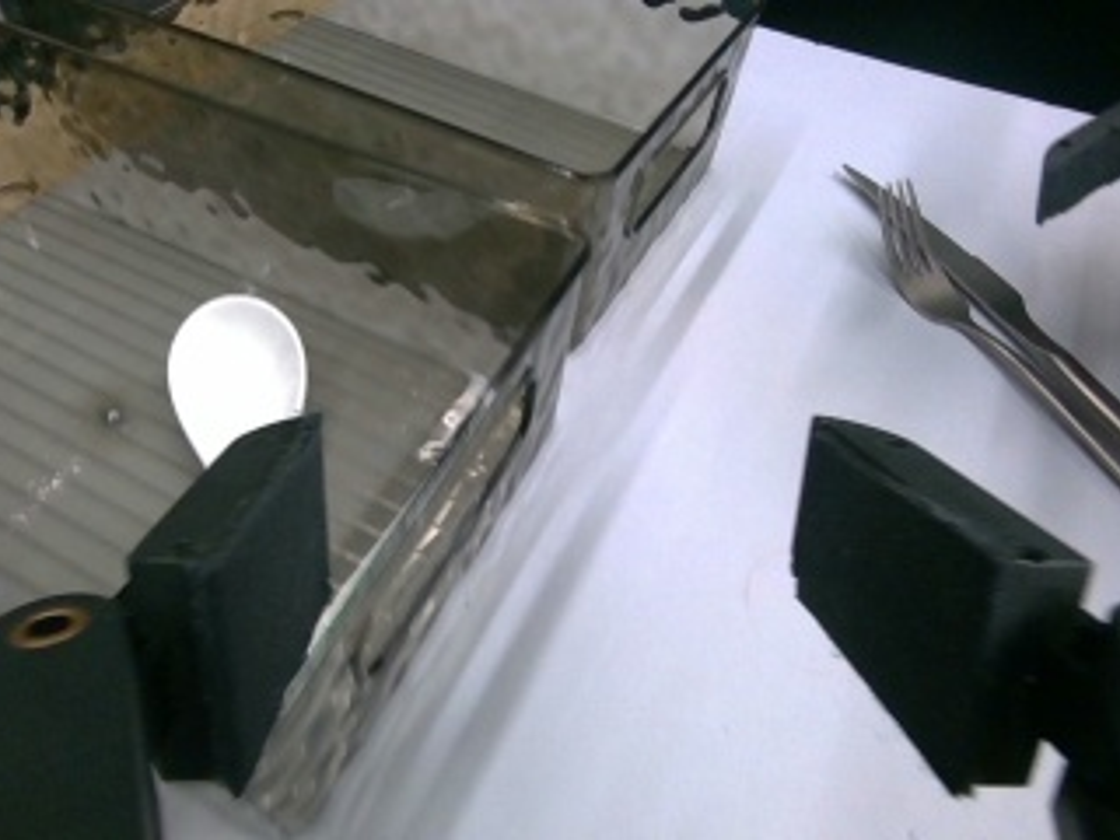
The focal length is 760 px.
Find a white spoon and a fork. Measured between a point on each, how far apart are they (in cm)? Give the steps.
White spoon: pixel (236, 358), depth ≈ 25.4 cm
Fork: pixel (925, 288), depth ≈ 29.9 cm
Offset in the image plane ≈ 25.9 cm
Depth offset = 29.9 − 25.4 = 4.5 cm
Distance = √(offset in the image plane² + depth offset²) = √(25.9² + 4.5²) = 26.3 cm
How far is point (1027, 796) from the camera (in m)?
0.194
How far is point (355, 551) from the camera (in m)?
0.226
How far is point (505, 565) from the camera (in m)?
0.225
